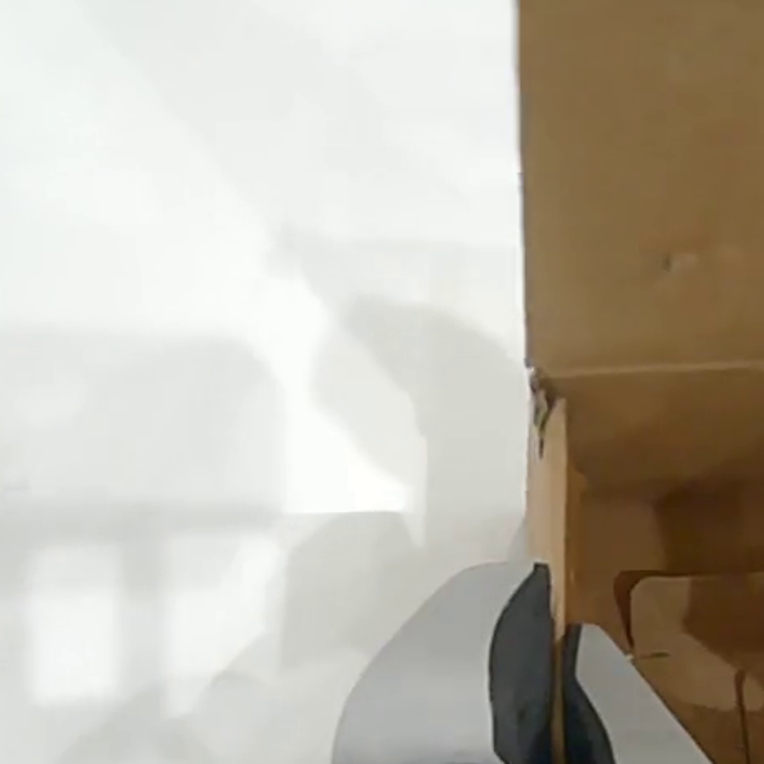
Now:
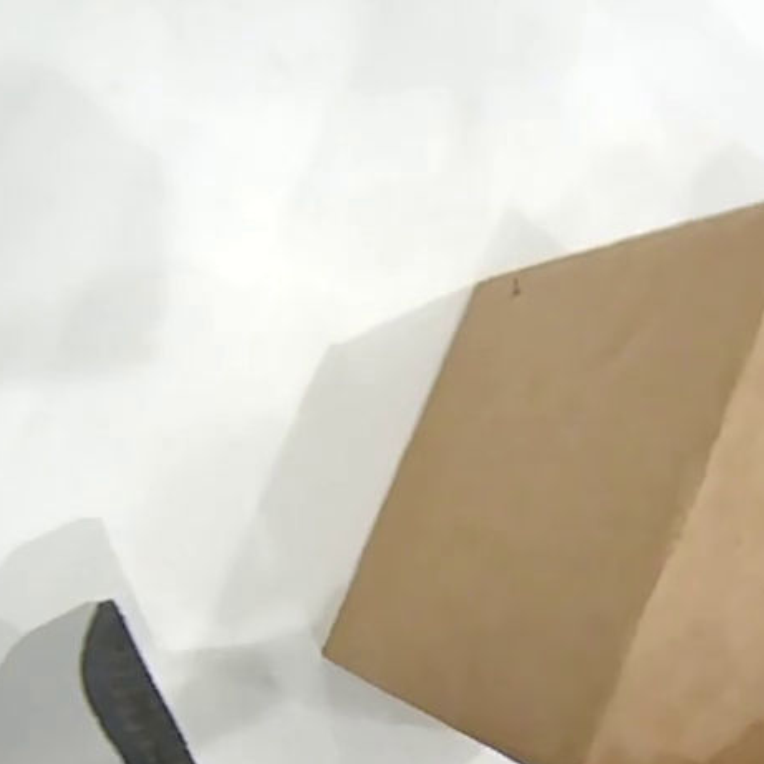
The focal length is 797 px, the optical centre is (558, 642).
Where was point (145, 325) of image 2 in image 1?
[267, 491]
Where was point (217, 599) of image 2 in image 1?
[328, 694]
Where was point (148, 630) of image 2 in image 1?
[276, 722]
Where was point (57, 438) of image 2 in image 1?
[207, 579]
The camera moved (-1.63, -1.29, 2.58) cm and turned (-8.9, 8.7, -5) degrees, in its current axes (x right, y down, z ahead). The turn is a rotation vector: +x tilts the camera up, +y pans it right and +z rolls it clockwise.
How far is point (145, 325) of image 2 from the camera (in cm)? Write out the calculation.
In image 1: (267, 491)
Lens distortion: too large to triangulate
Depth by eye ≈ 12.2 cm
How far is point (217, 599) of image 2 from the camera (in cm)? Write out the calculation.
In image 1: (328, 694)
Lens distortion: small
With the camera's turn undone = (328, 694) rotated by (8.9, -8.7, 5) degrees = (190, 542)
Disparity in y = 542 − 599 = -57 px
Pixels from centre = 542 − 642 = -100 px
Depth = (focal length × move down − pixels from centre × move ahead) / disparity = (797 × (-1.29) − (-100) × 2.58) / (-57) = (-1028.13 − (-258)) / (-57) = -770.13 / (-57) = 13.5 cm
